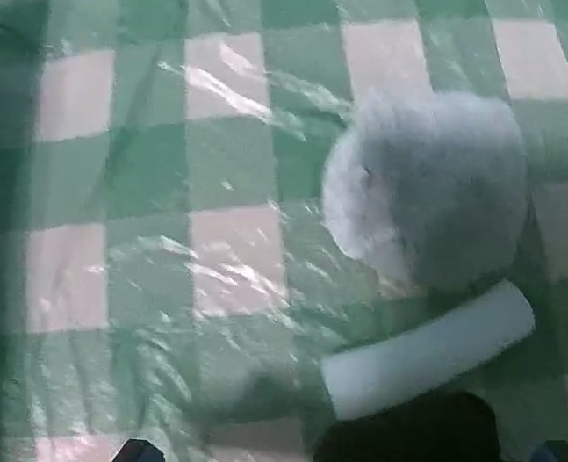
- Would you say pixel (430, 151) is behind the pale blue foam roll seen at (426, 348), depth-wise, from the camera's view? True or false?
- False.
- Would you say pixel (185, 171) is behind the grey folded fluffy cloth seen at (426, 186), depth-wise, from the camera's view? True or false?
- True.
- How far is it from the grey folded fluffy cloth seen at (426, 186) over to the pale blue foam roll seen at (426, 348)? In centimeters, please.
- I get 5.1 centimeters.
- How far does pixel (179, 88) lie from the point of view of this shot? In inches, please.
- 7.4 inches, roughly.
